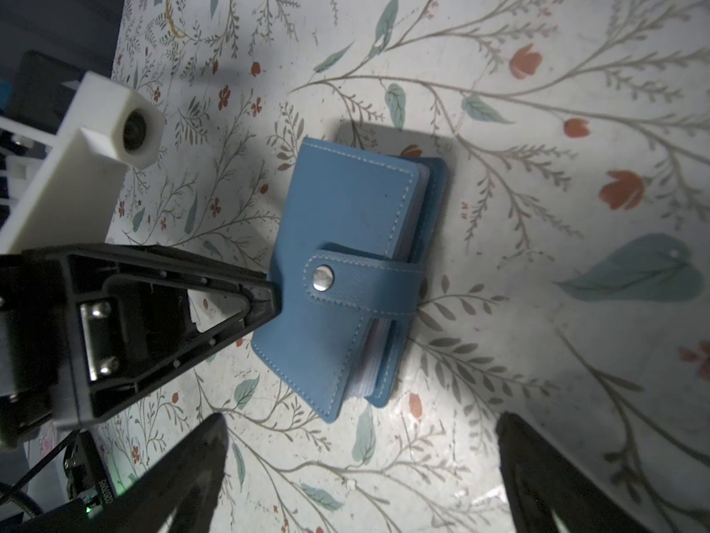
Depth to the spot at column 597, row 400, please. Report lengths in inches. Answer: 3.7 in, roughly.
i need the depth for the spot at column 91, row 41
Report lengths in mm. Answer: Roughly 403 mm.
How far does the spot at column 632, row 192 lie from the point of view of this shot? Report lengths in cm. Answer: Roughly 8.9 cm from the viewpoint.
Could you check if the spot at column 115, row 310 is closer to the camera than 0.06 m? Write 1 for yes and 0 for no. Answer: 0
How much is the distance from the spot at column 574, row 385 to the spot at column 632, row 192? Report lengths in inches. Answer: I'd say 2.4 in.
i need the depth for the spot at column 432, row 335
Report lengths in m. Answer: About 0.126 m from the camera.
